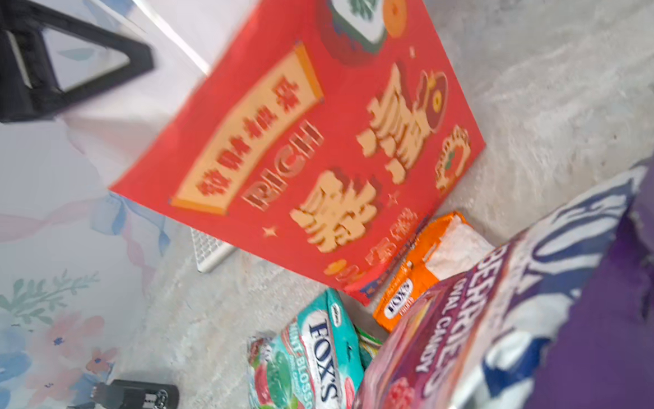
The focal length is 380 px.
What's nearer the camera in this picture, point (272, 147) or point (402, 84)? It's point (272, 147).
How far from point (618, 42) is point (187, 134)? Best guess: 0.40 meters.
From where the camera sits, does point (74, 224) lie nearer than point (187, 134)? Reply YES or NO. NO
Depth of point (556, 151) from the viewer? Somewhere near 0.34 meters.
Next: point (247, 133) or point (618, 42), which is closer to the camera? That would be point (247, 133).
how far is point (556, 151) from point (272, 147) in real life I get 0.28 meters.
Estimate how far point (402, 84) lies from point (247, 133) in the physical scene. About 0.11 meters apart.
